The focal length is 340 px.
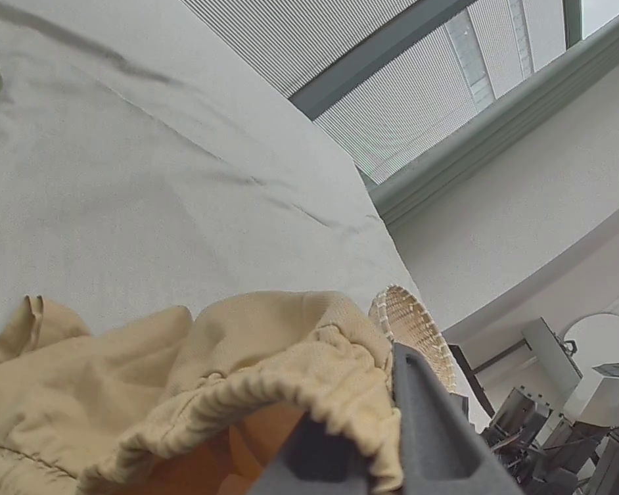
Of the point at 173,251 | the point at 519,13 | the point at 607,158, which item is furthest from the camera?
the point at 607,158

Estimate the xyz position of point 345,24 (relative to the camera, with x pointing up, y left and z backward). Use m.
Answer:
(0.946, -0.130, -1.252)

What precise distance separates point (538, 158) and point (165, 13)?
211.1 cm

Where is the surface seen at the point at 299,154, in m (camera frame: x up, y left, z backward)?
(0.286, 0.034, -1.036)

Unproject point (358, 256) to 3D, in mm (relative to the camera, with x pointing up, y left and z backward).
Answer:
(-26, -137, -967)

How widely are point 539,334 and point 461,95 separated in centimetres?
160.6

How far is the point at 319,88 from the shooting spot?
1.432 m

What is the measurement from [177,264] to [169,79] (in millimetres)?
396

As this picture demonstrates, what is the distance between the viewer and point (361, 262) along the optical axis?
0.953 metres

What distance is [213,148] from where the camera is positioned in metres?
0.628

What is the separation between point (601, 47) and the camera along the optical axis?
1.353 m

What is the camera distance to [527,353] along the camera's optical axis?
210.7cm

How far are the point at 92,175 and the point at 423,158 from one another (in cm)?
177.6

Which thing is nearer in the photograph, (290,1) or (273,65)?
(290,1)

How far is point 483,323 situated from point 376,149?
1.433 metres

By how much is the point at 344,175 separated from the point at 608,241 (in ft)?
6.983

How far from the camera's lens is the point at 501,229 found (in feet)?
6.064

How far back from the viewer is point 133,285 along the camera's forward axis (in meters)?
0.359

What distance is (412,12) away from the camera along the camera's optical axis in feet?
3.998

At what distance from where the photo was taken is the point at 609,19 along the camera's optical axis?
134.5 cm

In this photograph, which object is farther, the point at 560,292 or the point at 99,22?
the point at 560,292

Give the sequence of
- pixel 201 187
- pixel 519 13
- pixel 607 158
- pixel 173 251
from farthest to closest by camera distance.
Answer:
pixel 607 158
pixel 519 13
pixel 201 187
pixel 173 251

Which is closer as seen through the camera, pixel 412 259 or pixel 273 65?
pixel 273 65
